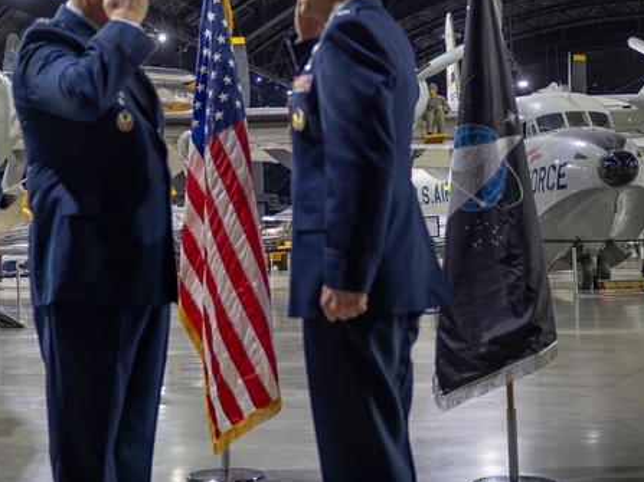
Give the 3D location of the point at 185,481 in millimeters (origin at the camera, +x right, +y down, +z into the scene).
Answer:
(-621, 1089, 4357)

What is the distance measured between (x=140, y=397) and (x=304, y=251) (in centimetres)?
68

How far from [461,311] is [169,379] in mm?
4310

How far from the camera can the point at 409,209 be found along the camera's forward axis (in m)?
2.66

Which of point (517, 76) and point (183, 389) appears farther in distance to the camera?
point (517, 76)

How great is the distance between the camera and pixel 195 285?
13.1 ft

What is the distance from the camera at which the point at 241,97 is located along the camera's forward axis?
4337mm

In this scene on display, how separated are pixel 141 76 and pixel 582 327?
9661 millimetres

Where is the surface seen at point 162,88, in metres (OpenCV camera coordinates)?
(-4.04, -3.86, 24.15)

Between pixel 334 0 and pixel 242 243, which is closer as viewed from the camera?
pixel 334 0

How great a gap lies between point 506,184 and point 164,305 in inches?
72.5

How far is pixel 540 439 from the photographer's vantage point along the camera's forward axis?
17.2 ft

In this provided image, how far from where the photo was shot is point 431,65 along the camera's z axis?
1772 cm

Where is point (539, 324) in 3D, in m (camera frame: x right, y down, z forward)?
(0.87, 0.34, 4.06)

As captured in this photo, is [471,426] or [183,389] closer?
[471,426]

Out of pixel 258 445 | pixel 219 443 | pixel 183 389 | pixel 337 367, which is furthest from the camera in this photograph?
pixel 183 389

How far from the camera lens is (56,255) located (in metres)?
2.58

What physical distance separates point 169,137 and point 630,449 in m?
10.7

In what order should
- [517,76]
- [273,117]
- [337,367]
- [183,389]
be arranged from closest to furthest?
[337,367] < [183,389] < [273,117] < [517,76]

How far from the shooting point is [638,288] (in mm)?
17842

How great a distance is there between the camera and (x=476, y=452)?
4925mm

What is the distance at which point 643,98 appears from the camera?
19.1 m

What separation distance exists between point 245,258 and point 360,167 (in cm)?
135
